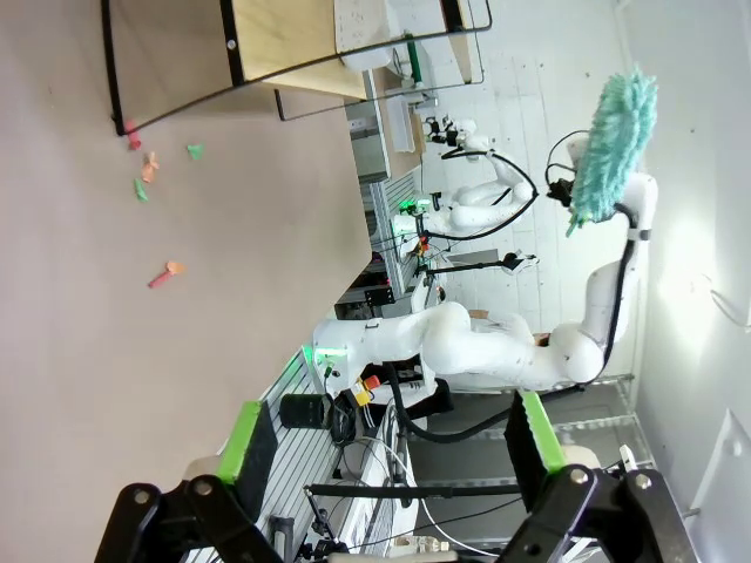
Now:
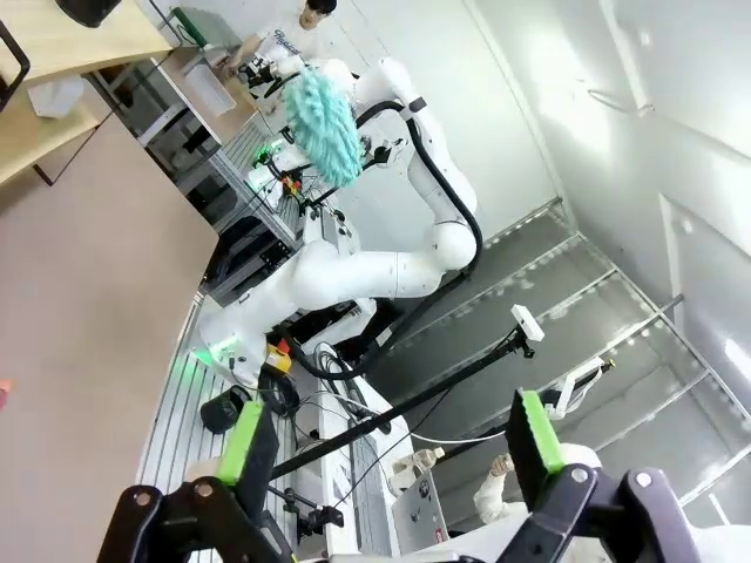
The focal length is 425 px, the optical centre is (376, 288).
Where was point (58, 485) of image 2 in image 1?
[132, 416]
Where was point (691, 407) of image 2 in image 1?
hidden
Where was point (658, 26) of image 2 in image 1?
out of view
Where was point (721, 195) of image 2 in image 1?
out of view
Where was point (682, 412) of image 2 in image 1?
hidden
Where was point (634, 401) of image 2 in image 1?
hidden
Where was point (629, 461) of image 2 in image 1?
out of view
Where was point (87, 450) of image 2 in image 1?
[171, 391]
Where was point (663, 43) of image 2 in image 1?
out of view
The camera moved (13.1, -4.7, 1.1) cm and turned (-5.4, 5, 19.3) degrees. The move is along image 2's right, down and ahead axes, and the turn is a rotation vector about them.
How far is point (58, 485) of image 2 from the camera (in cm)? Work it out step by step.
Same point in image 1: (132, 416)
Lens distortion: too large to triangulate
Estimated depth ≈ 33.4 cm
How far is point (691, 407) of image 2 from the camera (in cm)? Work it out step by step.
Same point in image 1: hidden, so can't triangulate
Estimated depth ≈ 216.4 cm
